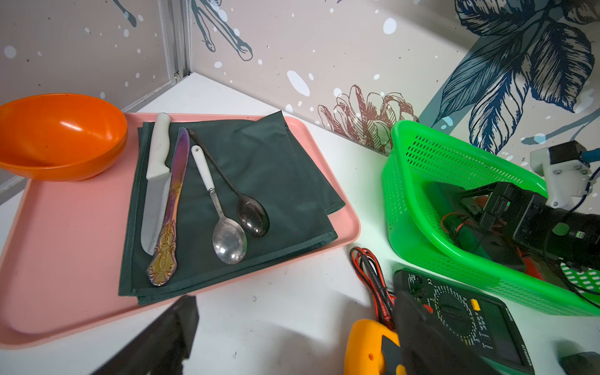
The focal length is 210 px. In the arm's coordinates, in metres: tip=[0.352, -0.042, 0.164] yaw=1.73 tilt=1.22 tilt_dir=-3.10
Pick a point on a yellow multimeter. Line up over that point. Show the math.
Yellow multimeter: at (367, 347)
Spot straight below the gripper: (247, 346)
Error right in the image ≈ 0.103 m
Error up in the image ≈ -0.002 m
Image right, in the arm's axes = (cos(yaw), sin(yaw)) = (cos(1.73), sin(1.73)) = (-0.159, 0.987)
Image up, in the arm's axes = (-sin(yaw), cos(yaw)) = (-0.987, -0.159)
Move = error right * image right + error up * image up = 0.103 * (-0.159, 0.987) + (-0.002) * (-0.987, -0.159) = (-0.014, 0.102) m
Target = tip + move = (0.352, -0.042) + (-0.014, 0.102) = (0.338, 0.060) m
Distance to move = sqrt((-0.014)^2 + 0.102^2) = 0.103 m
Lined up already (within 0.02 m)? 0.103 >= 0.02, so no
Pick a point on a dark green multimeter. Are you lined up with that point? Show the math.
Dark green multimeter: at (461, 311)
Spot straight below the gripper: (247, 346)
Error right in the image ≈ 0.256 m
Error up in the image ≈ 0.037 m
Image right, in the arm's axes = (cos(yaw), sin(yaw)) = (cos(1.73), sin(1.73)) = (-0.159, 0.987)
Image up, in the arm's axes = (-sin(yaw), cos(yaw)) = (-0.987, -0.159)
Move = error right * image right + error up * image up = 0.256 * (-0.159, 0.987) + 0.037 * (-0.987, -0.159) = (-0.077, 0.247) m
Target = tip + move = (0.352, -0.042) + (-0.077, 0.247) = (0.275, 0.205) m
Distance to move = sqrt((-0.077)^2 + 0.247^2) = 0.259 m
Lined up (within 0.02 m)? 0.259 >= 0.02, so no
